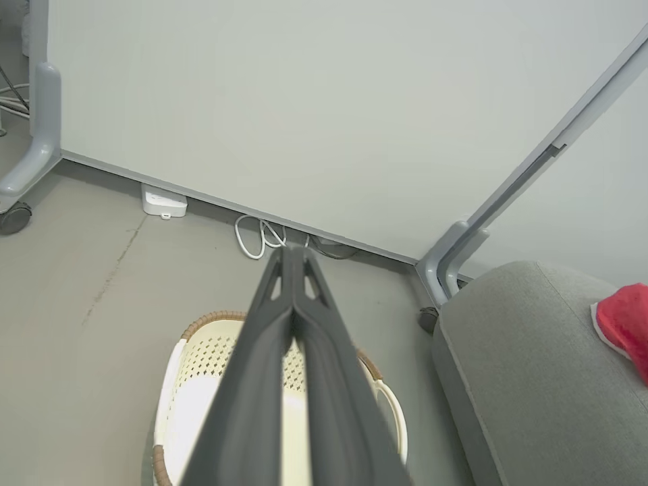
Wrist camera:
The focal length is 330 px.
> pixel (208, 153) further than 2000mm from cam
no
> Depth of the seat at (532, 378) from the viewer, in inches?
about 20.2in
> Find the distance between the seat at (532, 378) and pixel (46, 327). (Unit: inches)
about 29.1in
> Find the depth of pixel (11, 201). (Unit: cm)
about 50.8cm
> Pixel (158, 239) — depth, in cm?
about 67.8cm
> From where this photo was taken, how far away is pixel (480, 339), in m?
about 0.619m
